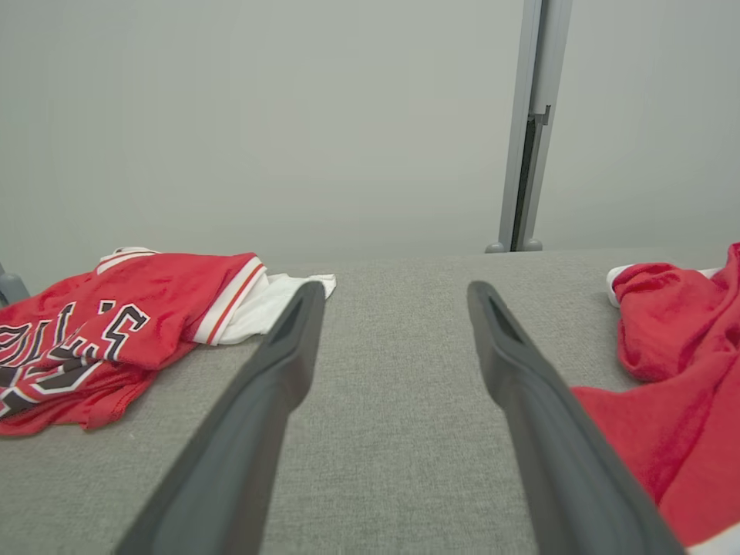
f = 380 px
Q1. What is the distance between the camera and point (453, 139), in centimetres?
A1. 64.7 cm

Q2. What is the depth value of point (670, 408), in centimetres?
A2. 18.1 cm

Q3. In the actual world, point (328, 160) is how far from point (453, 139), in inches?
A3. 8.8 in

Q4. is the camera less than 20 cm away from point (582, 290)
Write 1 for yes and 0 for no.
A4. 0

